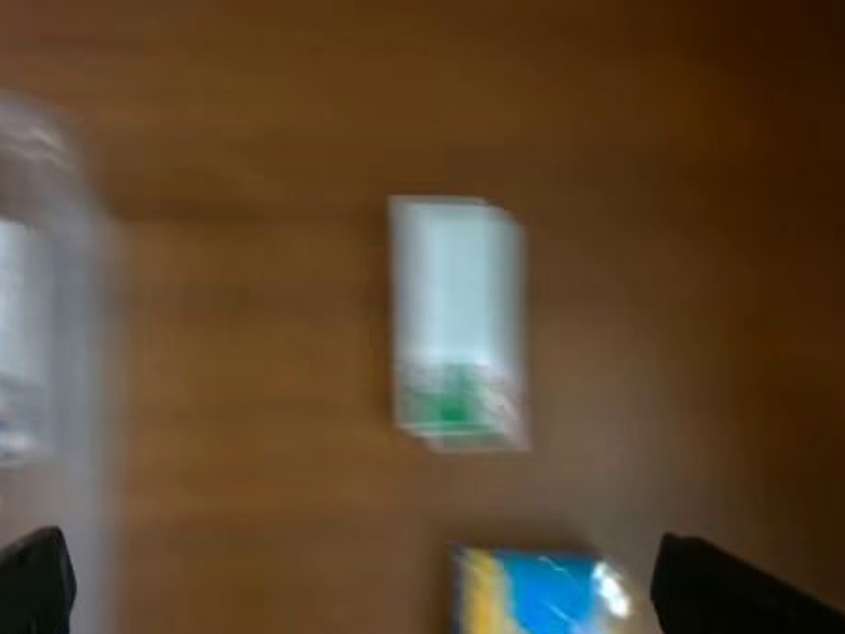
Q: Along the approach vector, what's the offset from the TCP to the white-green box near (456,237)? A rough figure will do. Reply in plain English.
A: 24 cm along the approach axis.
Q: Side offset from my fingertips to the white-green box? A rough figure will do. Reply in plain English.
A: 4 cm to the right, roughly.
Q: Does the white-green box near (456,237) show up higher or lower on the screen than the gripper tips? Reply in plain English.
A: The white-green box near (456,237) is higher in the image.
